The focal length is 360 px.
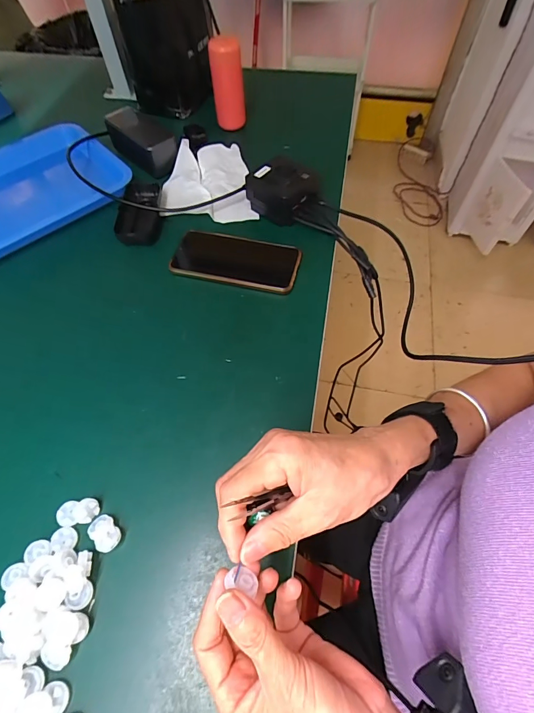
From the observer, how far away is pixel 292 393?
384 millimetres

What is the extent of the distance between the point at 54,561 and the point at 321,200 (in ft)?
1.686

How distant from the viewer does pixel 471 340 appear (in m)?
1.368

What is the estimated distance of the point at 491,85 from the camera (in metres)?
1.489

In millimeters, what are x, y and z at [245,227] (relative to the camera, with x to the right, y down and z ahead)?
(-31, -189, 535)

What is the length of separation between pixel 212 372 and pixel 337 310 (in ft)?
3.897

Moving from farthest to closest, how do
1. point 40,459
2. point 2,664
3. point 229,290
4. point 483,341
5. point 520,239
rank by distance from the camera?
point 520,239
point 483,341
point 229,290
point 40,459
point 2,664

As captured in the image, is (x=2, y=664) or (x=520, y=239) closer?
(x=2, y=664)

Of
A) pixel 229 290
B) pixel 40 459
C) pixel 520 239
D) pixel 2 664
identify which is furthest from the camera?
pixel 520 239

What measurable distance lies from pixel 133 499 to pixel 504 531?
29.8 cm

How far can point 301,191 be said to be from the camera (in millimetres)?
512

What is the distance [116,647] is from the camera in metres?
0.283

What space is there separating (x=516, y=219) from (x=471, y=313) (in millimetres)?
385

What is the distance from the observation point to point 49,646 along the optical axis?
272mm

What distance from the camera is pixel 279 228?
1.724 feet

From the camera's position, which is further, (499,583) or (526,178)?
(526,178)

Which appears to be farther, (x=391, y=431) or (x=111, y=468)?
(x=111, y=468)

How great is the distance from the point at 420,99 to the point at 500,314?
1.565m

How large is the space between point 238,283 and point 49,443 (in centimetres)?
27.7

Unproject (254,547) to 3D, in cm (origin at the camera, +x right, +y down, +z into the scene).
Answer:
(-0.8, 11.7, 22.1)

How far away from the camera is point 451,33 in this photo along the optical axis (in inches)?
75.74

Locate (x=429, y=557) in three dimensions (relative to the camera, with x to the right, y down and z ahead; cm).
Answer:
(15.1, 18.7, 33.3)

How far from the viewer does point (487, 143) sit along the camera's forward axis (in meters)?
1.564
